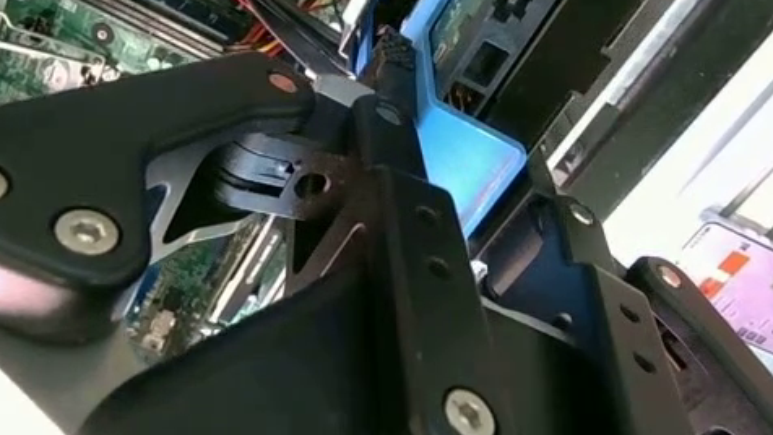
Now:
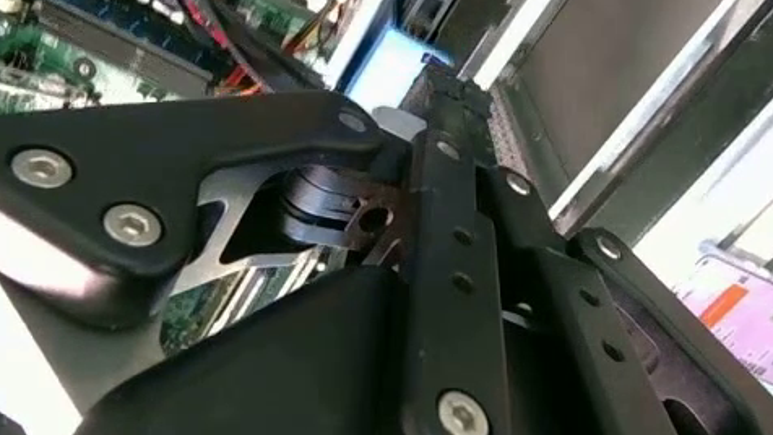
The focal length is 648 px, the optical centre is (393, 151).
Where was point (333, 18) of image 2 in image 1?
out of view
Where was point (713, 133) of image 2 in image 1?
[717, 66]
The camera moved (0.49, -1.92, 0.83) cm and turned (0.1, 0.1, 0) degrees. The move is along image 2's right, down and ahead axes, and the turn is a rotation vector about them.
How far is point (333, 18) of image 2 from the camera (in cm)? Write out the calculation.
Match in image 1: out of view, so can't triangulate
Depth ≈ 26.9 cm
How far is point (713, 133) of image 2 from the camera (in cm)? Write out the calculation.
Match in image 1: (717, 66)
Lens distortion: small
Without the rotation = (717, 66) rotated by (-0.1, -0.1, 0) degrees = (716, 67)
Disparity in y = 67 - 133 = -66 px
Pixels from centre = 67 - 151 = -84 px
Depth = (focal length · move down - pixels from centre · move ahead) / disparity = (648 · (-1.92) - (-84) · 0.83) / (-66) = (-1244.16 - (-69.72)) / (-66) = -1174.44 / (-66) = 17.8 cm
